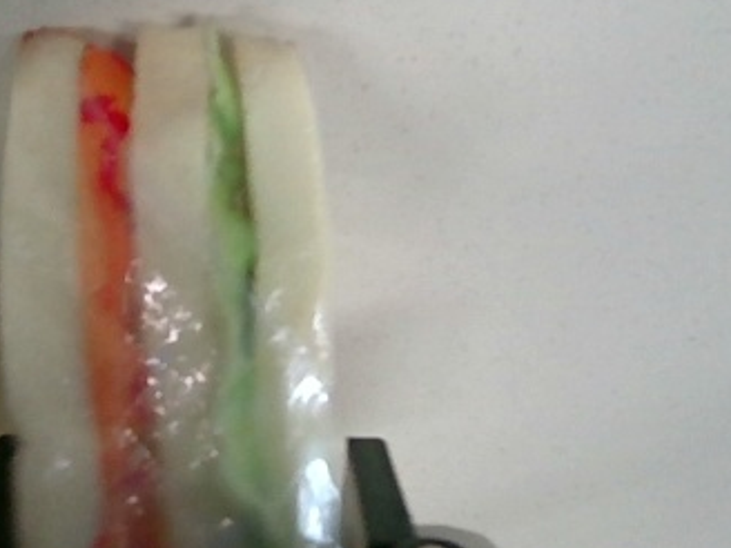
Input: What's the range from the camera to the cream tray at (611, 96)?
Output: Seen from the camera, the cream tray at (611, 96) lies at a depth of 17.1 centimetres.
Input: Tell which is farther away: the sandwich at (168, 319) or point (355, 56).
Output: Looking at the sandwich at (168, 319) and point (355, 56), the one further back is point (355, 56).
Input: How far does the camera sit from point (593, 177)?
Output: Point (593, 177) has a depth from the camera of 18.0 centimetres.
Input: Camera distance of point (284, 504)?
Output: Point (284, 504) sits 12.1 centimetres from the camera.
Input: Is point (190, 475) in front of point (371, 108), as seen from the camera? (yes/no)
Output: Yes
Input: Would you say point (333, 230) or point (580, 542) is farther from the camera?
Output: Between point (333, 230) and point (580, 542), the one lying at greater depth is point (580, 542).
